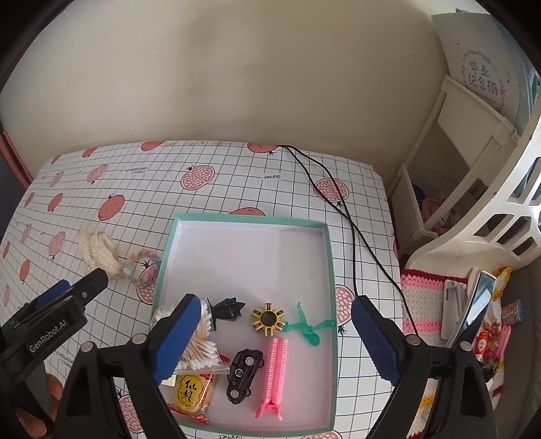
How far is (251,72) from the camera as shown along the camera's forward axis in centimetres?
32.7

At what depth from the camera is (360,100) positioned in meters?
0.336

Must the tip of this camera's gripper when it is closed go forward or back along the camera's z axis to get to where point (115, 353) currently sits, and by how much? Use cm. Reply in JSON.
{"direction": "back", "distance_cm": 7.6}

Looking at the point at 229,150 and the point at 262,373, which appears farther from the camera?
the point at 229,150

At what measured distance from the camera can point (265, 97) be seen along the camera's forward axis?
375 mm

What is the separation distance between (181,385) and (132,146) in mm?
556

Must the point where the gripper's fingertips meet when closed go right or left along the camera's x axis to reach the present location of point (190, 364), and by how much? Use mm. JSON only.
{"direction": "left", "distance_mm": 86}

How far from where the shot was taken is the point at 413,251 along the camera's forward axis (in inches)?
14.24

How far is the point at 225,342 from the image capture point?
230 millimetres

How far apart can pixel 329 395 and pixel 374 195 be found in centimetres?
35.9

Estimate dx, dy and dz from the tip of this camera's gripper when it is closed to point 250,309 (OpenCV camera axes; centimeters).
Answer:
(-2.9, 5.6, 12.5)

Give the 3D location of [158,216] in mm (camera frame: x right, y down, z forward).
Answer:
(-199, -35, 321)

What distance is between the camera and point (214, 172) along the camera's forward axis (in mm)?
380

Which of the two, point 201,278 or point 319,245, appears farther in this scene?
point 319,245

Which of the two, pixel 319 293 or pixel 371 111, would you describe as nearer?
pixel 319 293

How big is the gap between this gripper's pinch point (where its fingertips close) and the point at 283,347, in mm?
125

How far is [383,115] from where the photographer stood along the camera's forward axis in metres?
0.349

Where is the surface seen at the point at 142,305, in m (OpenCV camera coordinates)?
(-0.187, 0.099, 0.245)

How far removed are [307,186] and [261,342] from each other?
0.273 metres

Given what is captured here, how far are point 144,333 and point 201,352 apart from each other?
0.373 ft

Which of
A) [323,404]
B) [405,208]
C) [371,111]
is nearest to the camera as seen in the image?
[323,404]

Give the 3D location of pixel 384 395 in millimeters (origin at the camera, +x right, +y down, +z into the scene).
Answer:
(157, 223, 194)

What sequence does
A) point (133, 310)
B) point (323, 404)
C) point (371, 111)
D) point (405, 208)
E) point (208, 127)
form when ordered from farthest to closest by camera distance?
point (208, 127), point (405, 208), point (371, 111), point (133, 310), point (323, 404)

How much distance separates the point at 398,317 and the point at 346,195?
0.771 feet

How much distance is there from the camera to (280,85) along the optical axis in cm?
34.6

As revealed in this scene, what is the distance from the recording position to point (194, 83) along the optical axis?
34.9 cm

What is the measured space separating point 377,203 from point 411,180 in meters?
0.186
